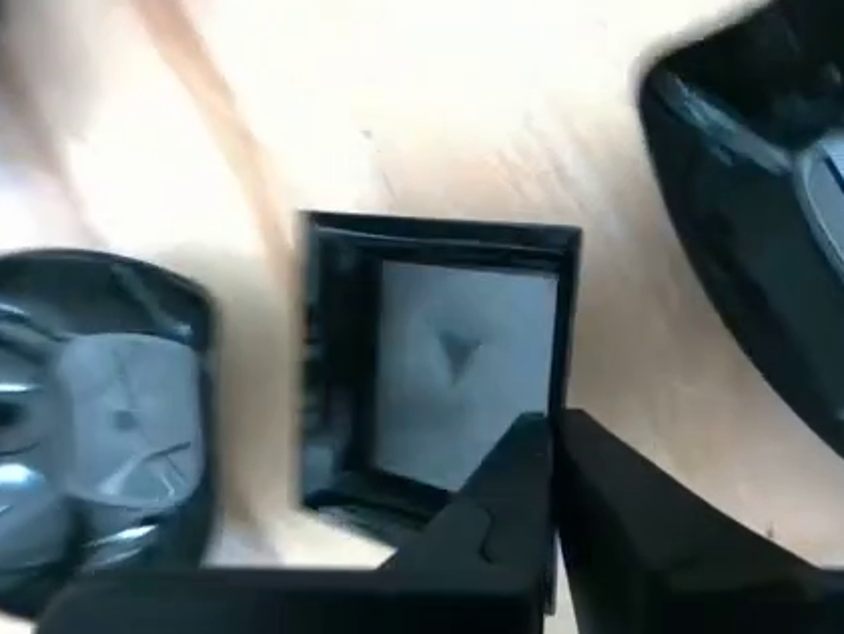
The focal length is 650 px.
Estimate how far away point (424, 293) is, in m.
0.126
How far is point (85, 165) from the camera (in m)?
0.153
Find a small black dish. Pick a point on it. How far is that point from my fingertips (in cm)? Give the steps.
Where the fingertips would meet: at (544, 434), depth ≈ 10.9 cm
Small black dish: at (442, 297), depth ≈ 12.5 cm
Ahead = object depth - fingertip depth = 12.5 - 10.9 = 1.6 cm
Right of the fingertips ≈ -1.8 cm
Down from the fingertips ≈ -2.4 cm
Distance = sqrt(ahead^2 + right^2 + down^2) = sqrt(1.6^2 + (-1.8)^2 + (-2.4)^2) = 3.4 cm
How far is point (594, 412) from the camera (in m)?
0.124
